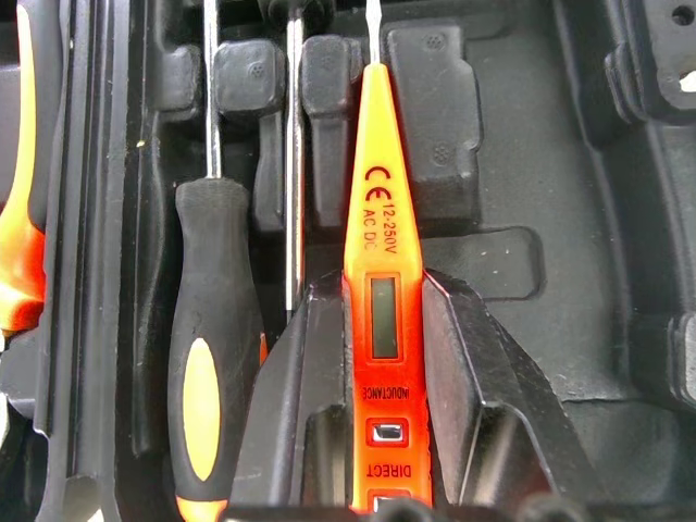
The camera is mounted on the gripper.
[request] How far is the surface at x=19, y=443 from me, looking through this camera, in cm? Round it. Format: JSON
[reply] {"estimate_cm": 11}
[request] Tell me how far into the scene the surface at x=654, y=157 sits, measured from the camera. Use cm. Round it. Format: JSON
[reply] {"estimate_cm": 10}
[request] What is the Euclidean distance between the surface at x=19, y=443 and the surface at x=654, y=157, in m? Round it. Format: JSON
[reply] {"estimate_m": 0.17}
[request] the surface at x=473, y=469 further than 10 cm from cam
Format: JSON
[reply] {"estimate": false}
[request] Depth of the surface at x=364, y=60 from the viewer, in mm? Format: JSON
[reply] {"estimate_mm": 111}
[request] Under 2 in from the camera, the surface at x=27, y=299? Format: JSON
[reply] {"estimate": false}
